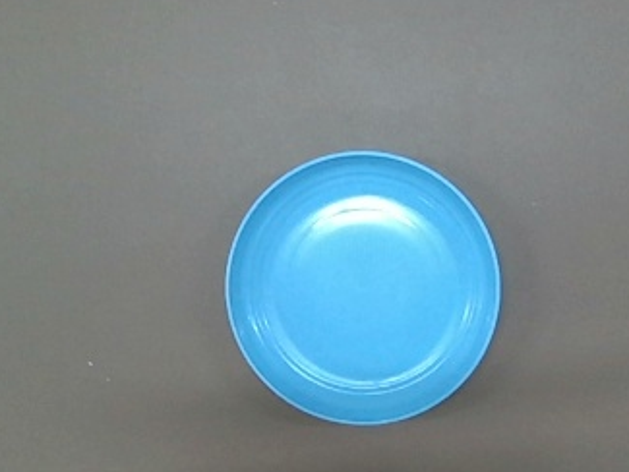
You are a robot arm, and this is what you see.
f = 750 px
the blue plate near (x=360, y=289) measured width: 0.20 metres.
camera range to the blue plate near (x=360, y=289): 0.56 metres.
